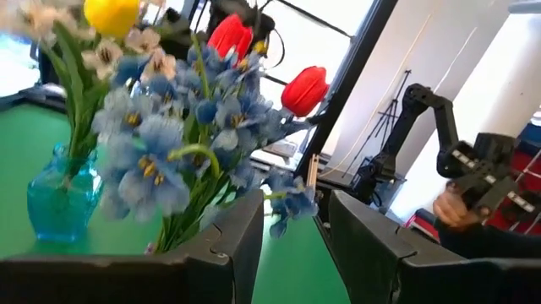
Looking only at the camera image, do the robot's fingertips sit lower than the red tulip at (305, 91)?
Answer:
Yes.
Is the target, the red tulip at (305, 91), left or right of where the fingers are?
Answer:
I'd say right.
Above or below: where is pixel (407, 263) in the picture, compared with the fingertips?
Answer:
In the picture, pixel (407, 263) is below the fingertips.
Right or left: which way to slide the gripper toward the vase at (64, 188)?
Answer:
Looks like left.
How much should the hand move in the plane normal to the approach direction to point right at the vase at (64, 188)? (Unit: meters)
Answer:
You'd move 0.254 meters left and 0.090 meters down.
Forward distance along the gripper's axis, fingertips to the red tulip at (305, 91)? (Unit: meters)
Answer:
About 0.121 meters along the axis.
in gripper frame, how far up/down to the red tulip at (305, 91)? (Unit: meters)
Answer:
It's 0.029 meters up.
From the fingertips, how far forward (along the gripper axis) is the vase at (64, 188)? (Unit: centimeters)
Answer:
18.6 centimeters ahead.
